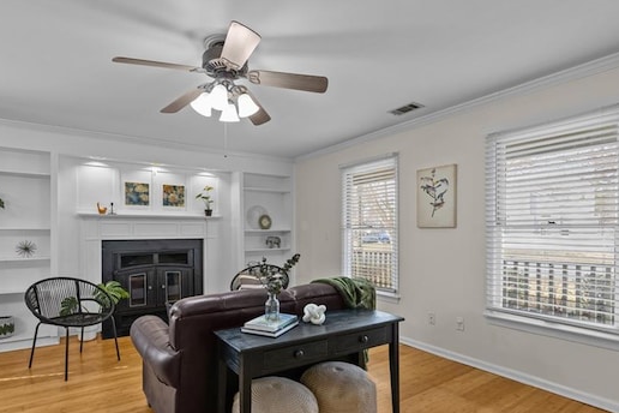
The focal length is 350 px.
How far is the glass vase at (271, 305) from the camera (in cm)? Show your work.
Endpoints: (274, 292), (271, 322)
Physical size ≈ 16.9 cm
Size in the image = √((274 - 271)² + (322 - 292)²) = 30 px
Distance from the camera = focal length · physical size / size in the image = 350 · 16.9 / 30 = 197.2 cm
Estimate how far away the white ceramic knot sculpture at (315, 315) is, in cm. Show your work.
Endpoints: (302, 317), (325, 317)
Physical size ≈ 14.3 cm
Size in the image = 325 - 302 = 23 px
Distance from the camera = focal length · physical size / size in the image = 350 · 14.3 / 23 = 217.6 cm
